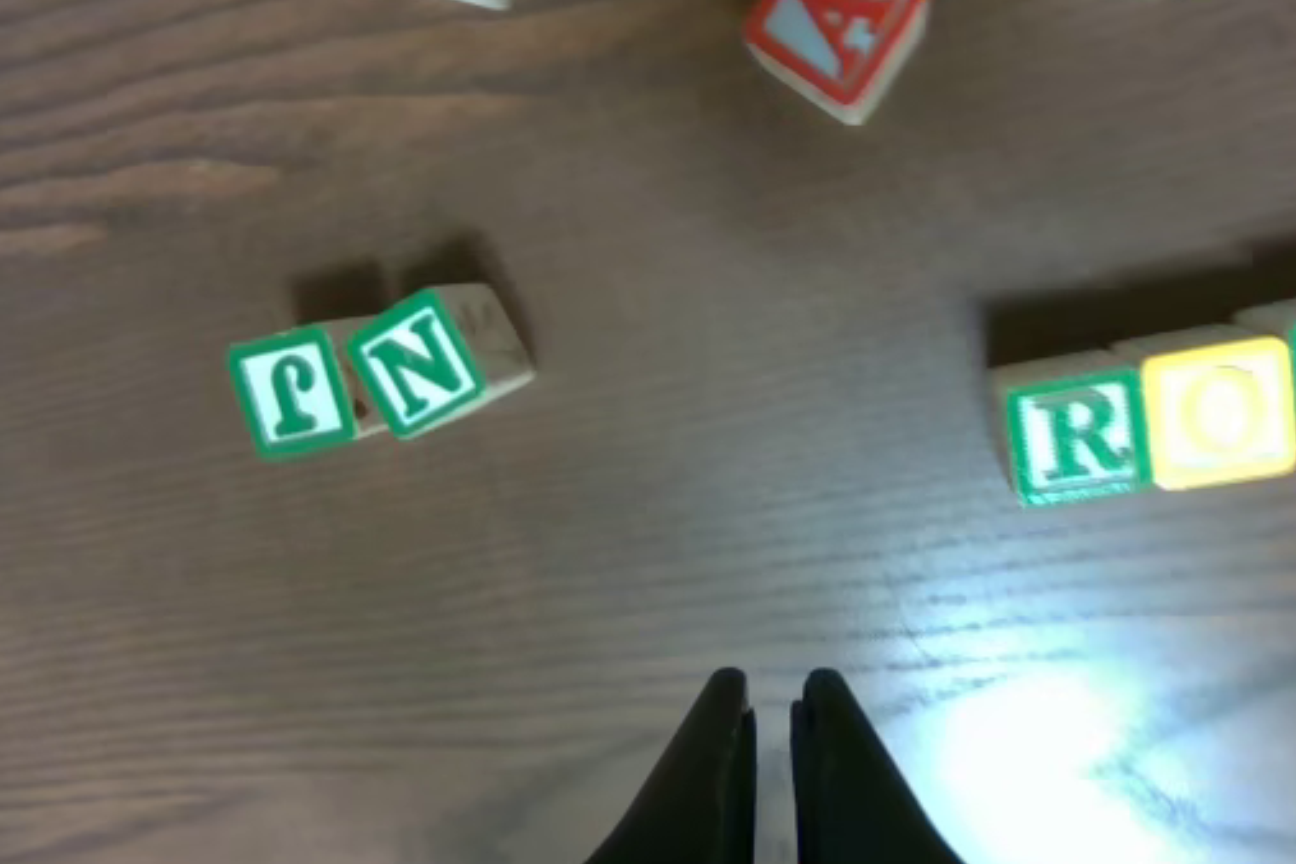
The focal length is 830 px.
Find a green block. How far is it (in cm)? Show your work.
Location: (287, 374)
Opposite edges: (274, 336), (309, 451)
Apparent size = sqrt((309 - 274)^2 + (451 - 336)^2) = 120 px
Real size: about 3.0 cm
Distance = focal length * real size / apparent size = 830 * 3.0 / 120 = 20.8 cm
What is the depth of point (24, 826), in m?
0.289
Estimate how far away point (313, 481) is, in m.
0.247
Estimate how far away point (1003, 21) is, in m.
0.196
